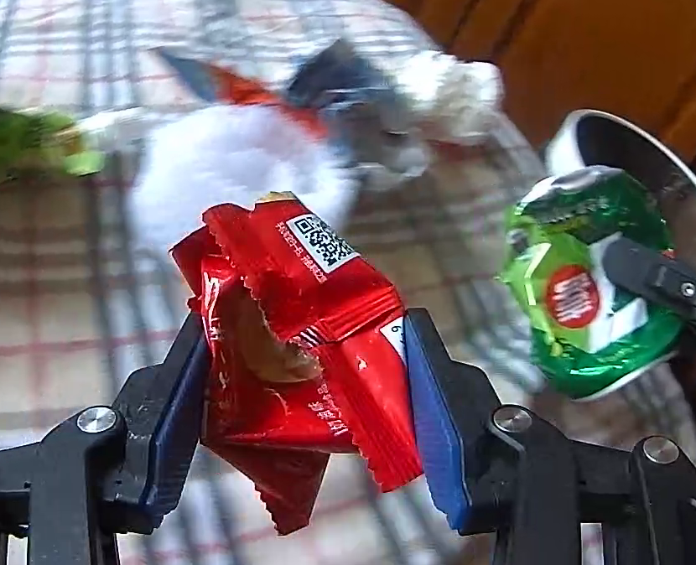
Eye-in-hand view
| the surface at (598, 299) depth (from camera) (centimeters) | 19.3 |
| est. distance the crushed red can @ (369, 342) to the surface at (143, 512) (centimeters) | Crushed red can not visible. |
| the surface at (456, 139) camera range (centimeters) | 28.9 |
